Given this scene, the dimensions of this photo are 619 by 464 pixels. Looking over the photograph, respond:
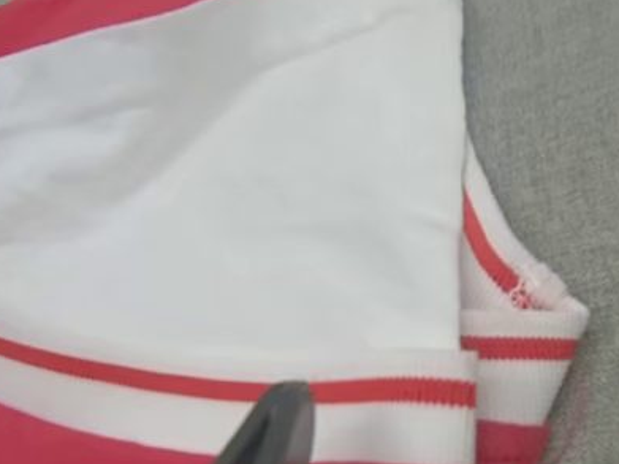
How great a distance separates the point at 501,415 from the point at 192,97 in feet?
0.341

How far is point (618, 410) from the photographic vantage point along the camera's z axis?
0.113m

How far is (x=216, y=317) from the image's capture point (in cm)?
15.2

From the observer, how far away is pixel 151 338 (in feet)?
0.508

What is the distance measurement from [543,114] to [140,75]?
3.55 inches

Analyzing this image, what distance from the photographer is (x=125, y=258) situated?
0.171 m

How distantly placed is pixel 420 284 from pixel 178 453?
5.0cm

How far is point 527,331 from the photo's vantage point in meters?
0.122

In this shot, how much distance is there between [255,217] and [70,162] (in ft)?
0.160

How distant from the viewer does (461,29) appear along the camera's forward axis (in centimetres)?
17.9

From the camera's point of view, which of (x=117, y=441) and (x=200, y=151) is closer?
(x=117, y=441)

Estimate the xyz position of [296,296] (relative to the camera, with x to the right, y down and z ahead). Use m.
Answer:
(-0.002, 0.012, 0.145)

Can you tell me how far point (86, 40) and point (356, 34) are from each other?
2.39 inches

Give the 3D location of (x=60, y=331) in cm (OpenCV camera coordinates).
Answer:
(-4.7, 2.0, 16.2)

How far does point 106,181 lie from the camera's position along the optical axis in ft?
0.604

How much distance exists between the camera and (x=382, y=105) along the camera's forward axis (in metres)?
0.167

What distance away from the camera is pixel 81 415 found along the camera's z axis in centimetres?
15.2

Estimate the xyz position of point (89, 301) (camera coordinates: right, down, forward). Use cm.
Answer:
(-4.4, 1.4, 16.8)
